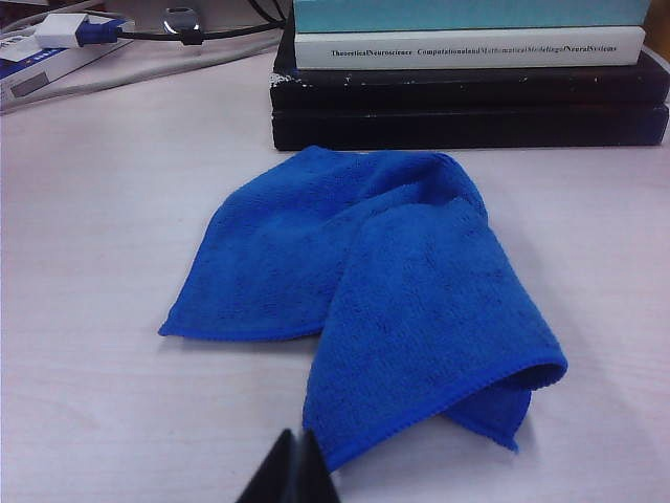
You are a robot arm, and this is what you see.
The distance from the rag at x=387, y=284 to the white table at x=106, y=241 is 19.2 cm.
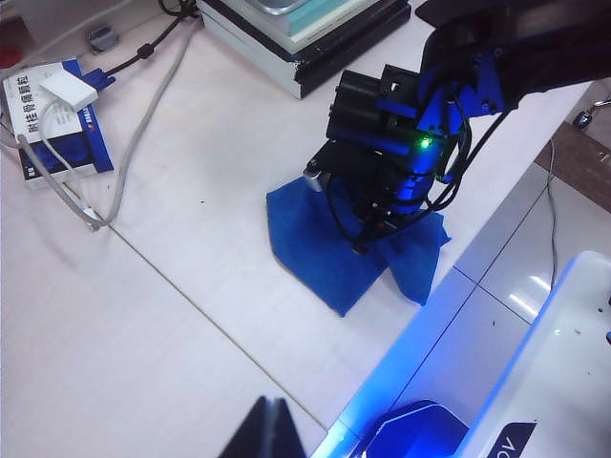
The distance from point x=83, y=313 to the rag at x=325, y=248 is 27.8 cm.
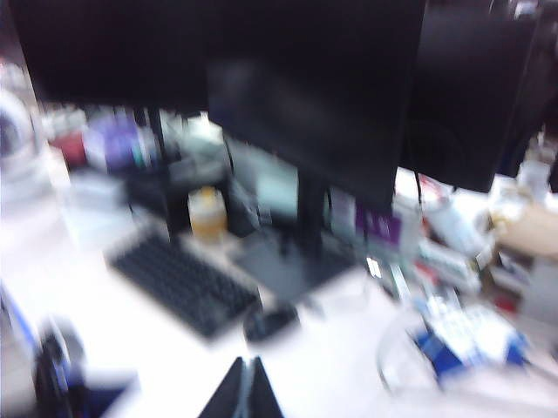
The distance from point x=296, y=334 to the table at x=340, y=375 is 11.1 cm.
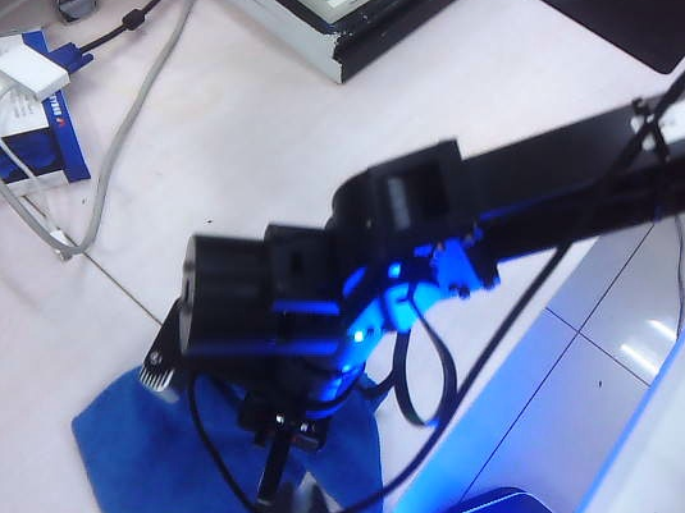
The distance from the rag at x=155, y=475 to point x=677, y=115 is 40.8 cm.
